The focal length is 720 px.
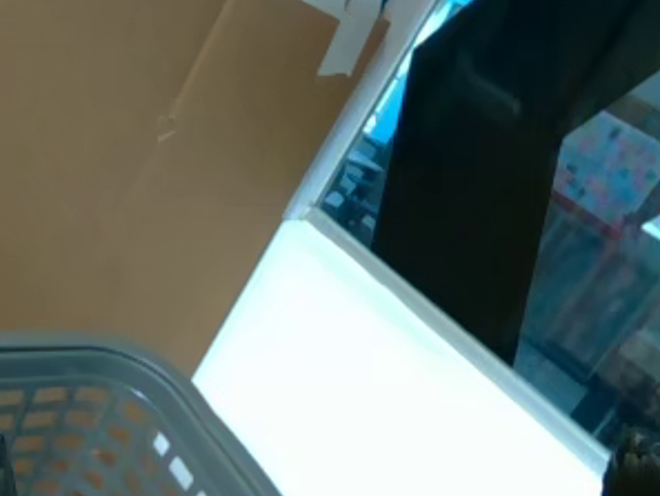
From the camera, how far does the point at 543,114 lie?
729 millimetres

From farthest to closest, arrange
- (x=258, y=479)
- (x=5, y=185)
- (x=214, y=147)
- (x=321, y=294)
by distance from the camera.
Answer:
(x=321, y=294) > (x=214, y=147) > (x=5, y=185) > (x=258, y=479)

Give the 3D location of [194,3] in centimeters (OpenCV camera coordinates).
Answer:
(-11.4, -20.5, 59.4)

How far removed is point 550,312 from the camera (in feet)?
2.308

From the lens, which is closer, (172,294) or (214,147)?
(214,147)

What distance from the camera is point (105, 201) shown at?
0.653 metres

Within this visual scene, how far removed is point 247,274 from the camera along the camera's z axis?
2.833 ft

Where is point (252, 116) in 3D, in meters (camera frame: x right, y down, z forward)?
(-0.079, -0.131, 0.717)

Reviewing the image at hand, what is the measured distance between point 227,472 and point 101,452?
0.410 ft

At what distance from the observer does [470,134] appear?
2.537ft

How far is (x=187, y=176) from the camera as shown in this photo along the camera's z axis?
0.706 metres

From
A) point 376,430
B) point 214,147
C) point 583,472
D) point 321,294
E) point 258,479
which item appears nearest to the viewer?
point 258,479

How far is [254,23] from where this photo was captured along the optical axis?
65.1cm

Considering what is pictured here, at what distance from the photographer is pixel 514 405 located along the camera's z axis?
0.686 metres

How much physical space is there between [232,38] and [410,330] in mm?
342

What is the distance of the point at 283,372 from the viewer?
0.840 metres

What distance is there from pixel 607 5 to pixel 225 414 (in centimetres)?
61.8

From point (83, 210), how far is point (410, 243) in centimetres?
34.8

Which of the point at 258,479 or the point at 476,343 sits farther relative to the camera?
the point at 476,343

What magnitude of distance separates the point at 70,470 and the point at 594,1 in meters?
0.649

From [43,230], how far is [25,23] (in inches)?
7.50

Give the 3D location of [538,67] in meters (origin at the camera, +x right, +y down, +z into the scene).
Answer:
(0.213, -0.184, 0.737)

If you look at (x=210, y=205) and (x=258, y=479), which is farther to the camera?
(x=210, y=205)
